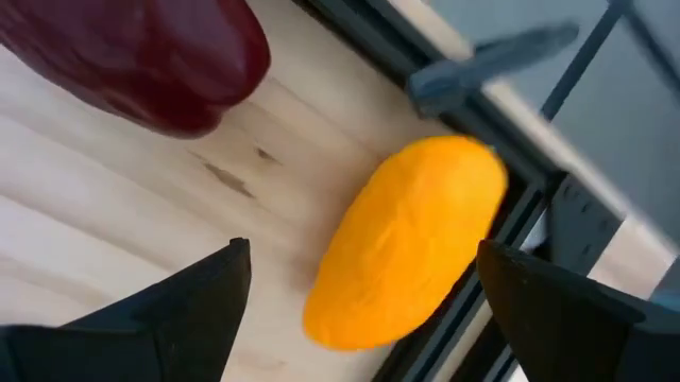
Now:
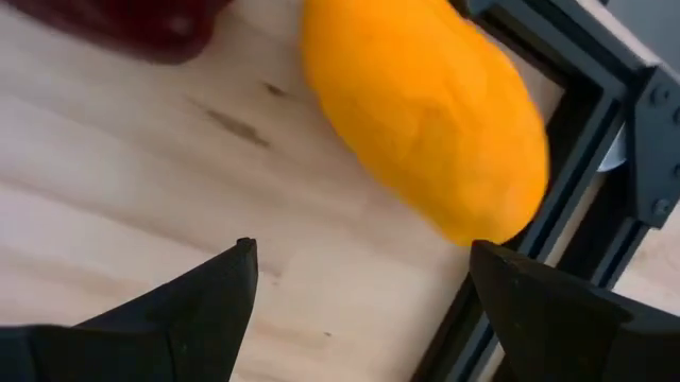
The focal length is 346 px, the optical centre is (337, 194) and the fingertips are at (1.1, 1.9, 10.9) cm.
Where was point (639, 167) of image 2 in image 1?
[556, 245]
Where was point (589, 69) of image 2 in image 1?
[518, 166]
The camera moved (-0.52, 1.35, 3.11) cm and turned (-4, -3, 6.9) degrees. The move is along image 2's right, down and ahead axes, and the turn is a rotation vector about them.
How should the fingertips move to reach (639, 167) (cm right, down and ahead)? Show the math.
Match in image 1: (556, 245)
Lens distortion: small
With the camera's turn undone = (556, 245) rotated by (4, 3, -6.9) degrees = (584, 193)
Disparity in x = 584 - 639 = -55 px
Pixels from centre = 584 - 337 = 247 px
Depth = (focal length · move right - pixels from centre · move ahead) / disparity = (346 · (-0.52) - 247 · 3.11) / (-55) = (-179.92 - 768.17) / (-55) = -948.09 / (-55) = 17.2 cm
Right of the camera ≈ 15.2 cm
Down from the camera ≈ -1.4 cm
From the fingertips = (right, down, depth) - fingertips = (15.2, -1.4, 17.2) - (1.1, 1.9, 10.9) = (14.1, -3.3, 6.3) cm
Is that point where the fingertips would close? no
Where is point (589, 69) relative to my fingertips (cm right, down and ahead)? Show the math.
Match in image 1: (518, 166)
Lens distortion: small
With the camera's turn undone = (518, 166) rotated by (4, 3, -6.9) degrees = (537, 117)
Disparity in x = 537 - 589 = -52 px
Pixels from centre = 537 - 337 = 200 px
Depth = (focal length · move right - pixels from centre · move ahead) / disparity = (346 · (-0.52) - 200 · 3.11) / (-52) = (-179.92 - 622) / (-52) = -801.92 / (-52) = 15.4 cm
Right of the camera = (x - centre x) · depth / focal length = (589 - 337) · 15.4 / 346 = 11.2 cm
Down from the camera = (y - centre y) · depth / focal length = (69 - 194) · 15.4 / 346 = -5.6 cm
From the fingertips = (right, down, depth) - fingertips = (11.2, -5.6, 15.4) - (1.1, 1.9, 10.9) = (10.1, -7.5, 4.5) cm
Is that point where the fingertips would close? no
